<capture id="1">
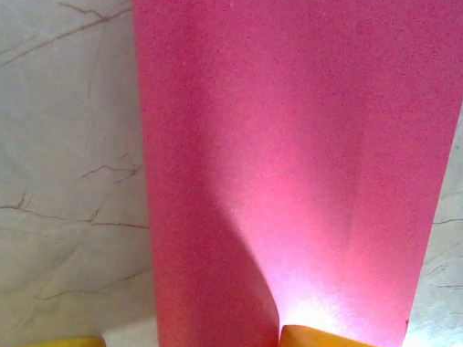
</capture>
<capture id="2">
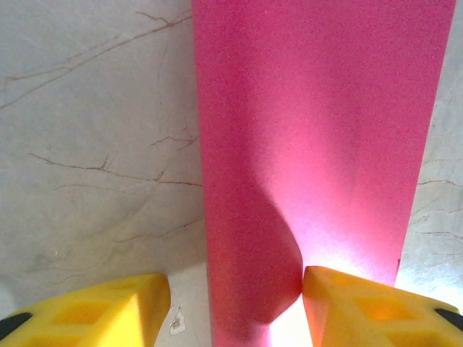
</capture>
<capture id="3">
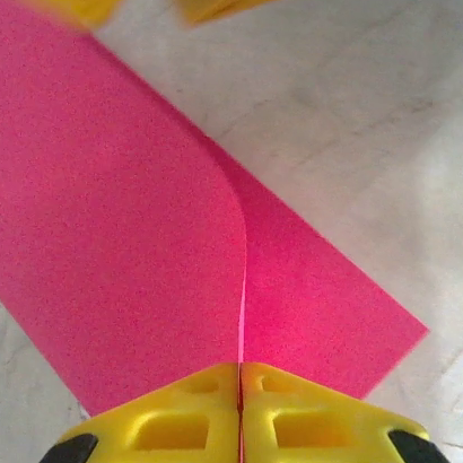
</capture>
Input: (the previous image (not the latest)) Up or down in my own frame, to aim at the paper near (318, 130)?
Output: up
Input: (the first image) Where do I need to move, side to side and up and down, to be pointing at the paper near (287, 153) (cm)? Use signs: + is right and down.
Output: (+2.4, -4.8)
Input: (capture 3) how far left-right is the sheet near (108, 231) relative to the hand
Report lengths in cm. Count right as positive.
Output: -4.5
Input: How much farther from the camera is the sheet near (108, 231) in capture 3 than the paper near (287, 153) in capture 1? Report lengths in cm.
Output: 7.1
